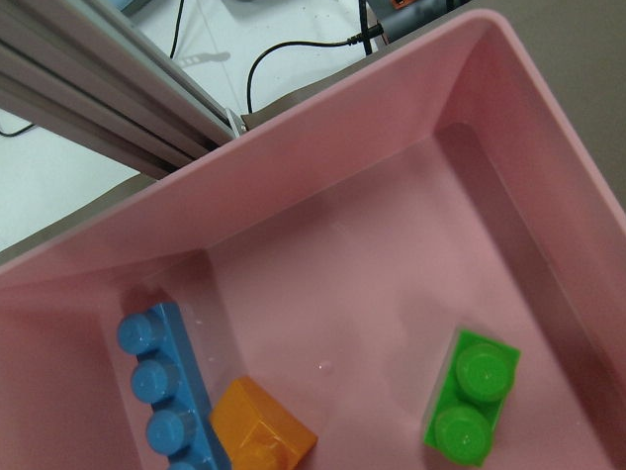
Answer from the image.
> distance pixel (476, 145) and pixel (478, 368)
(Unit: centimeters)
14.1
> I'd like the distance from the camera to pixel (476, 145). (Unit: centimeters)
29.3
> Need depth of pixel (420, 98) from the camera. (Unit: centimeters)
25.2
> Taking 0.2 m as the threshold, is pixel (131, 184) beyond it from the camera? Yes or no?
Yes.
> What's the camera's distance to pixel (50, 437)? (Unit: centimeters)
27.0
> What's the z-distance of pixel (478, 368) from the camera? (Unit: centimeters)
22.9
